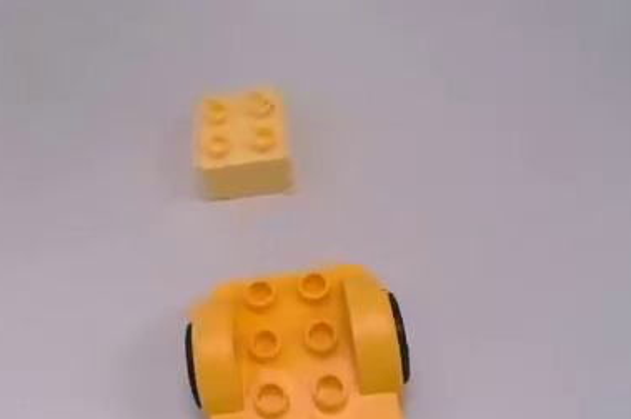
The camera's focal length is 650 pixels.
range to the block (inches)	9
